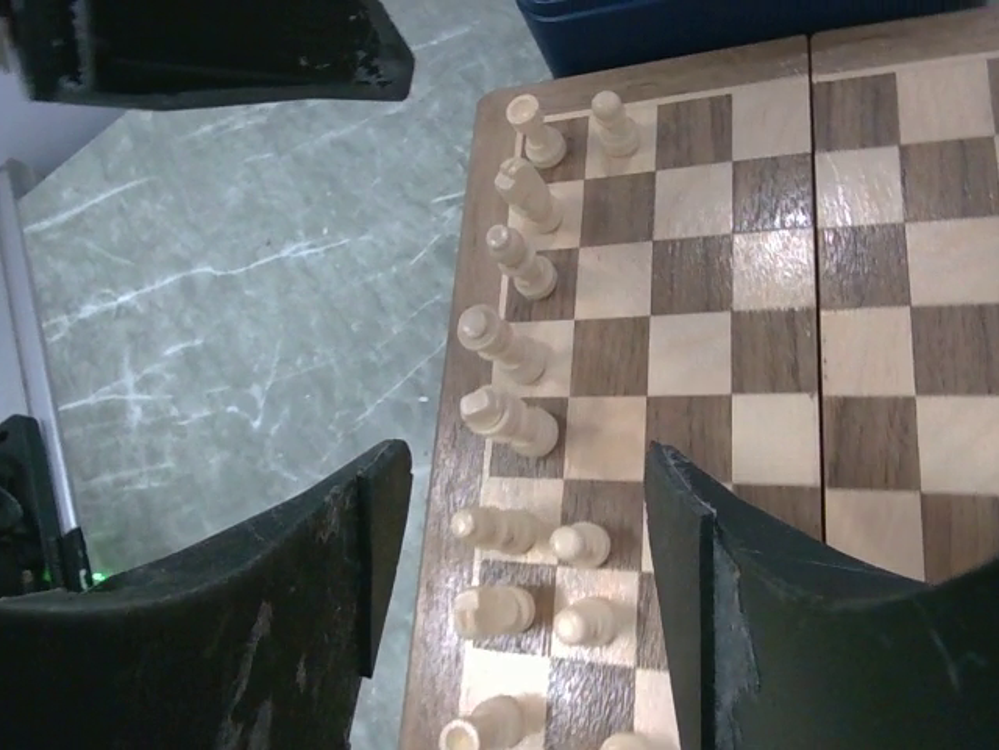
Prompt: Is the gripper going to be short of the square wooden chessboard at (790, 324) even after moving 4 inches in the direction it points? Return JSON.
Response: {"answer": false}

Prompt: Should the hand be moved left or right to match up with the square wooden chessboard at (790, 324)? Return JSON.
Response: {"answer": "right"}

